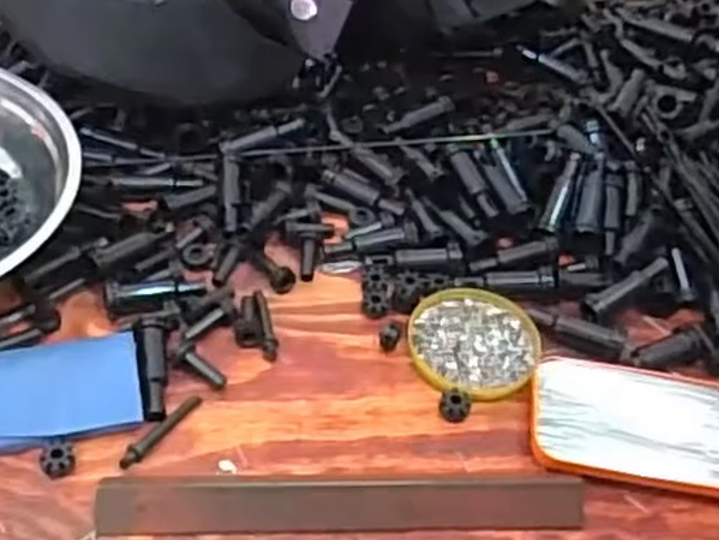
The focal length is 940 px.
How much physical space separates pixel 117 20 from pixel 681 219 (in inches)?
17.33

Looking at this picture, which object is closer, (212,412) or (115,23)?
(212,412)

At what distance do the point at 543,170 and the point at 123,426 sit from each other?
14.12 inches

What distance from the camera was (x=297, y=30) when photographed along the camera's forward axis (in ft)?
2.513

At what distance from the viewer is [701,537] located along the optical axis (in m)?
0.550

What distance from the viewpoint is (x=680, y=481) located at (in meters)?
0.568

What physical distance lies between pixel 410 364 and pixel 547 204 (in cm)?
17.3

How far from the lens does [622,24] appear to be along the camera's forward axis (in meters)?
0.908

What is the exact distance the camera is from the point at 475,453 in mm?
571

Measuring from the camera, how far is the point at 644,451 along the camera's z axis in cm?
57.7

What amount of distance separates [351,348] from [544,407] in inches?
5.00

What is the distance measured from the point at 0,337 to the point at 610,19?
2.118 feet

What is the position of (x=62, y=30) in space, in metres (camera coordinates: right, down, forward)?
(-0.215, -0.174, 0.665)

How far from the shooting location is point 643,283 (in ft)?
2.114

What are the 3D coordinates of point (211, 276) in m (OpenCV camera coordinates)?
(-0.102, 0.004, 0.642)

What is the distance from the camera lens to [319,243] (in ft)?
2.215

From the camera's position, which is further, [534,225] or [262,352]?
[534,225]

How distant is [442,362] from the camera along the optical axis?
0.613 metres

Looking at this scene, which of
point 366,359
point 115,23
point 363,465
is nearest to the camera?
point 363,465

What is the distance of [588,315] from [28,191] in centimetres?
39.4

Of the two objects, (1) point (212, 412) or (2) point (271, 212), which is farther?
(2) point (271, 212)

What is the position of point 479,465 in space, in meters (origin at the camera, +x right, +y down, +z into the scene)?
(0.070, 0.114, 0.564)

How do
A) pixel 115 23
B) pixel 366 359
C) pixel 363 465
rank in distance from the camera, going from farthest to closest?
pixel 115 23
pixel 366 359
pixel 363 465
